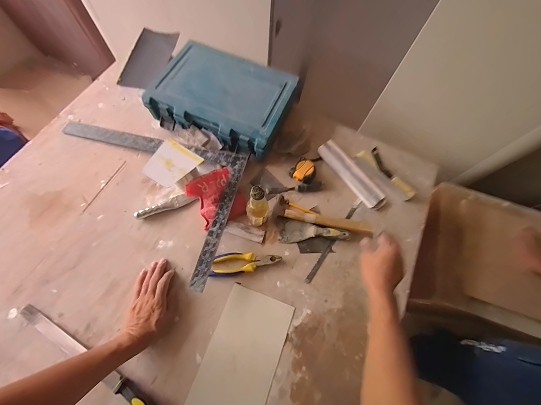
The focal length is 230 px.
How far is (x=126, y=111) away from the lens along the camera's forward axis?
80.8 centimetres

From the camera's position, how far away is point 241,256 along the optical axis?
623 millimetres

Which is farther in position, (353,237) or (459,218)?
(459,218)

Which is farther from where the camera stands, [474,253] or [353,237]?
[474,253]

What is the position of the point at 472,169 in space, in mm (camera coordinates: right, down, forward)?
(886, -143, 1014)

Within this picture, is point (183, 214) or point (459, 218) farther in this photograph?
point (459, 218)

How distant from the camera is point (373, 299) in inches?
18.03

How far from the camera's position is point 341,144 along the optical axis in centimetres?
77.1

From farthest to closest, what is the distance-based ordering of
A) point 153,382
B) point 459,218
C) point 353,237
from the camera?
point 459,218 → point 353,237 → point 153,382

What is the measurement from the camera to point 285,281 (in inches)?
24.41

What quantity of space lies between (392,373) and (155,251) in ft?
1.946

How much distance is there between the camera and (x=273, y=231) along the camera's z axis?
67.7cm

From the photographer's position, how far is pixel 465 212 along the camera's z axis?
904 millimetres

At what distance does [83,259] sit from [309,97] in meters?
1.849

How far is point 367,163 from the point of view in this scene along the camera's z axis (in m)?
0.742

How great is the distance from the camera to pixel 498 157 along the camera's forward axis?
914mm

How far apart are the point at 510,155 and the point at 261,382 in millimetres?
1164

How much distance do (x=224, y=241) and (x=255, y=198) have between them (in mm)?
218

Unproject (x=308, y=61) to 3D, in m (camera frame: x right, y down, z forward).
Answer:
(0.282, -1.049, 1.720)

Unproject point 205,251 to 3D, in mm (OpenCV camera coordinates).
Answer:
(-163, 124, 581)

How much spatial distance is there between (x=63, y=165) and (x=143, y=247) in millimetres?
372

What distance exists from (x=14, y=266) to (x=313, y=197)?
2.681 ft

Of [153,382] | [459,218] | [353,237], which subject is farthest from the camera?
[459,218]
